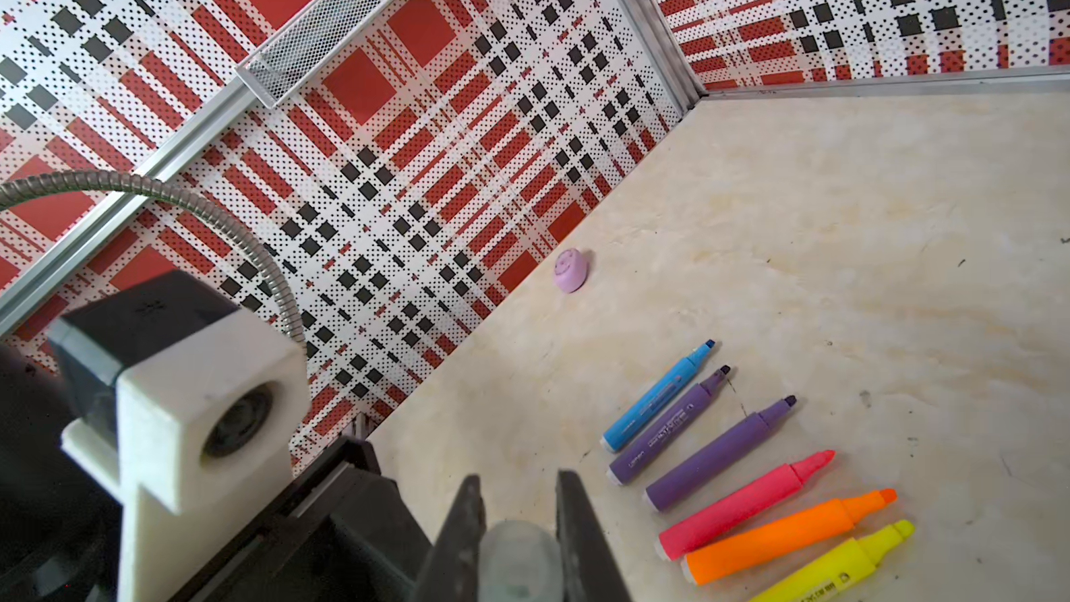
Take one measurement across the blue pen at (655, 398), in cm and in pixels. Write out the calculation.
True span ≈ 12.2 cm
Edges: (606, 448), (713, 341)
Span in pixels = √((713 − 606)² + (448 − 341)²) = 151 px
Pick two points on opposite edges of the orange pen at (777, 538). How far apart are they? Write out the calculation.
True span ≈ 12.4 cm
Edges: (684, 572), (897, 495)
Span in pixels = √((897 − 684)² + (572 − 495)²) = 226 px
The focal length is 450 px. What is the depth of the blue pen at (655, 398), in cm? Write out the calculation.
Depth = focal length × true span / span in pixels = 450 × 12.2 / 151 = 36.4 cm
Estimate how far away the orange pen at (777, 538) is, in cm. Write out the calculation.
Depth = focal length × true span / span in pixels = 450 × 12.4 / 226 = 24.7 cm
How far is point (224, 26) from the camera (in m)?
0.549
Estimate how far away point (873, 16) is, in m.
0.479
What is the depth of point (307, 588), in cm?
13.2
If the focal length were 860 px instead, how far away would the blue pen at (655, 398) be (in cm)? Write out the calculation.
Depth = focal length × true span / span in pixels = 860 × 12.2 / 151 = 69.5 cm
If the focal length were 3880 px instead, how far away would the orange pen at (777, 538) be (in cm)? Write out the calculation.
Depth = focal length × true span / span in pixels = 3880 × 12.4 / 226 = 212.9 cm
